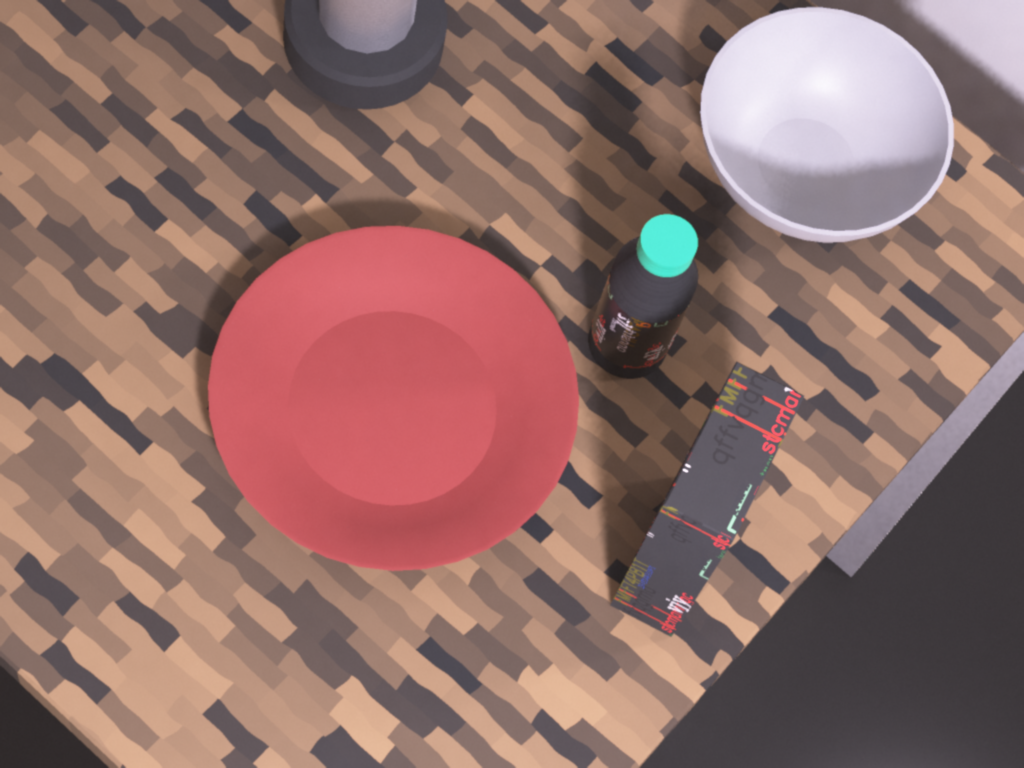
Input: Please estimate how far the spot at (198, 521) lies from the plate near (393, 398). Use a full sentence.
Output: The actual distance between the spot at (198, 521) and the plate near (393, 398) is close to 0.13 meters.
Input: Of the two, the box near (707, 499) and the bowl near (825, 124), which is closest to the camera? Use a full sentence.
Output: From the camera's viewpoint, the closer of the box near (707, 499) and the bowl near (825, 124) is the box.
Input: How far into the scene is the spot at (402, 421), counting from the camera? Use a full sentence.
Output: The spot at (402, 421) is at a depth of 1.29 meters.
